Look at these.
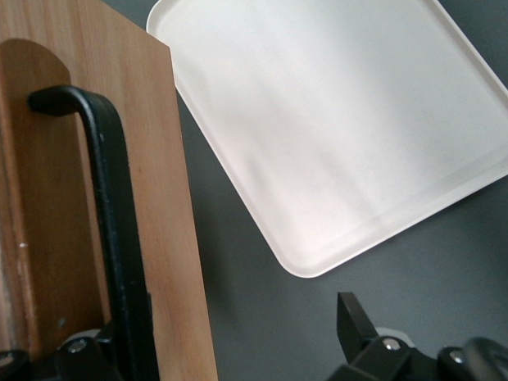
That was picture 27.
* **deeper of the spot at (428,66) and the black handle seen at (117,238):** the spot at (428,66)
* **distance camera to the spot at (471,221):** 29cm
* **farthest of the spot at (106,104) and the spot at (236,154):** the spot at (236,154)
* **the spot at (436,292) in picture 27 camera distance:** 30cm
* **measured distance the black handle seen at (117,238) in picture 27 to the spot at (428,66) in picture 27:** 31cm
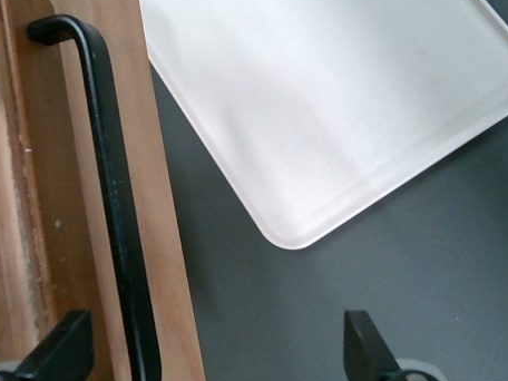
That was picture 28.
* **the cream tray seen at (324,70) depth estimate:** 39cm
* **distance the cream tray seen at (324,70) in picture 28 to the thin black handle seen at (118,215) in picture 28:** 28cm
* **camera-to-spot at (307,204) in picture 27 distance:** 34cm
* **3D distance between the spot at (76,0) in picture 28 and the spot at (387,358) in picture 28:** 21cm
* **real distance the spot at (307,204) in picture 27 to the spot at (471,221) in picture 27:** 16cm
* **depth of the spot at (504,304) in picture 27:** 29cm
